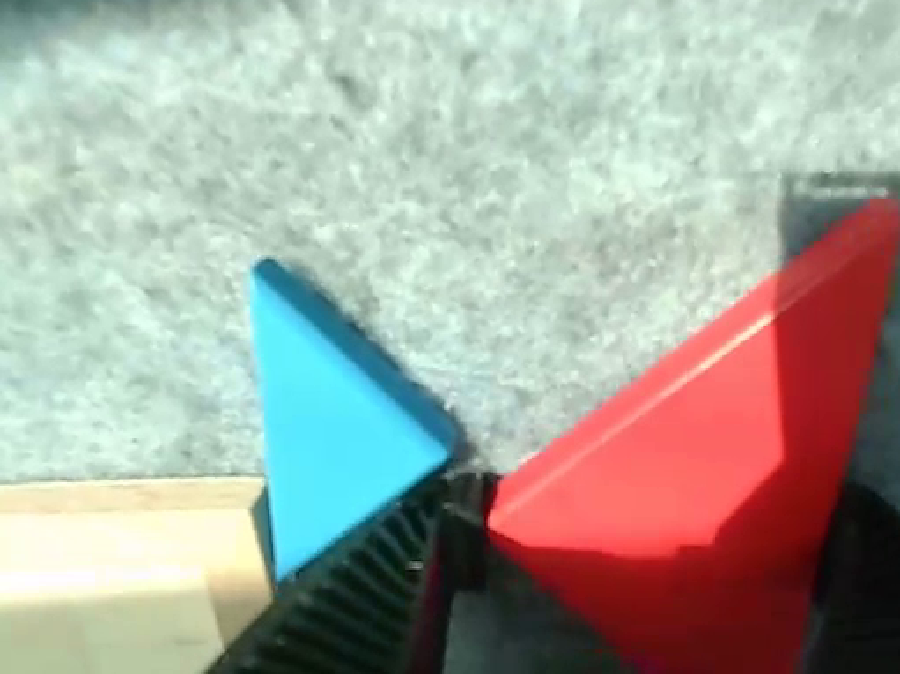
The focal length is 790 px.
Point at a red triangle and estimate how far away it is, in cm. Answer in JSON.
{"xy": [687, 481], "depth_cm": 10.4}
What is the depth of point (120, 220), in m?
0.103
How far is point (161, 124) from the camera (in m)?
0.098
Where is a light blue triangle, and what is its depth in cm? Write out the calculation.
Position in the image: (326, 419)
Edges: (262, 421), (439, 403)
Size in the image = sqrt((439 - 262)^2 + (421 - 403)^2) = 178 px
Real size: about 2.3 cm
Distance from the camera = focal length * real size / size in the image = 790 * 2.3 / 178 = 10.2 cm
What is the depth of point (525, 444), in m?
0.115
